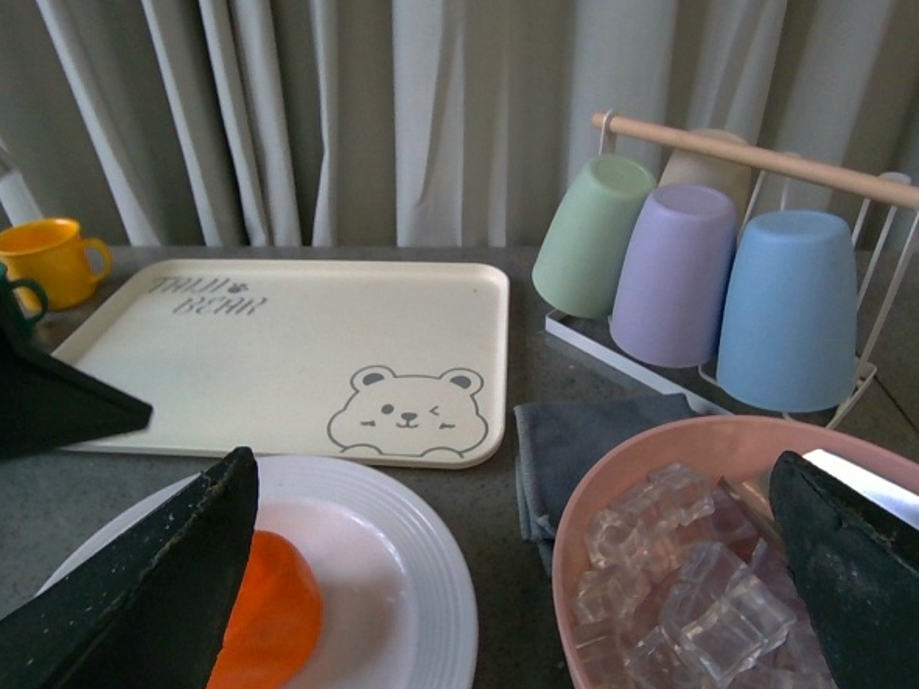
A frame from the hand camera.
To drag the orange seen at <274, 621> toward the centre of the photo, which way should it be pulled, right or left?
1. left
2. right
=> 2
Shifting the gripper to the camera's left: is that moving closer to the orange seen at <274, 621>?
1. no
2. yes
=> 2
